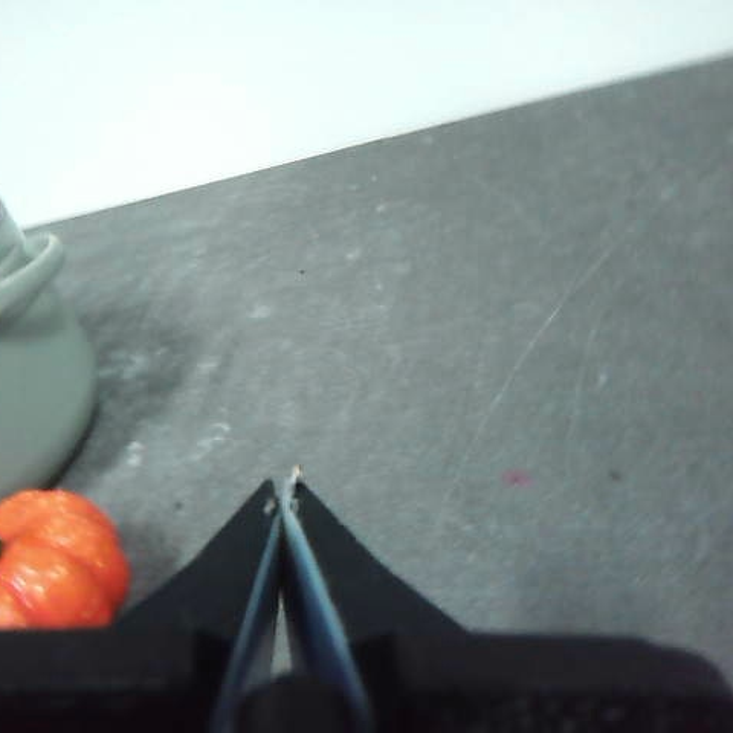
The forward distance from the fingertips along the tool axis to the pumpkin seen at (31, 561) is 10.0 cm.
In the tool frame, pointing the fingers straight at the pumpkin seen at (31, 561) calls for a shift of 9.4 cm left and 9.0 cm down.
